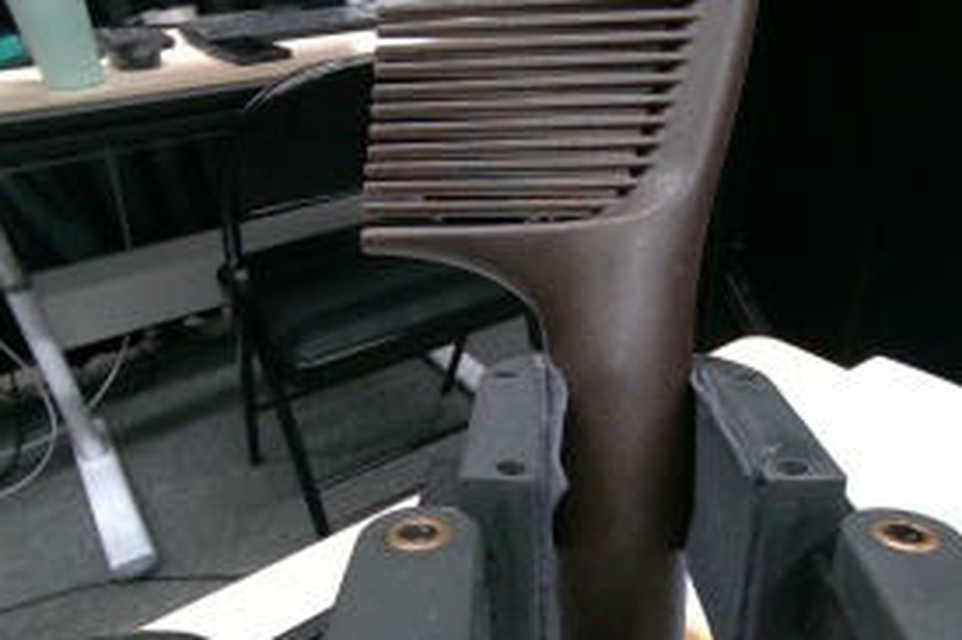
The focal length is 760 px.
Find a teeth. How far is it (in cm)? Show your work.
Pixel: (522, 96)
Opposite edges: (372, 110), (669, 110)
Size in pixels = 669 − 372 = 297 px
Actual size ≈ 4.0 cm
Depth = focal length × actual size ÷ size in pixels = 760 × 4.0 ÷ 297 = 10.2 cm
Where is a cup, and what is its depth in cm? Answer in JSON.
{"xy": [68, 71], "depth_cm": 87.7}
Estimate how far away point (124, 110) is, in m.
0.815
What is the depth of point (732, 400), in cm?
9.6
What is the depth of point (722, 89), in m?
0.097
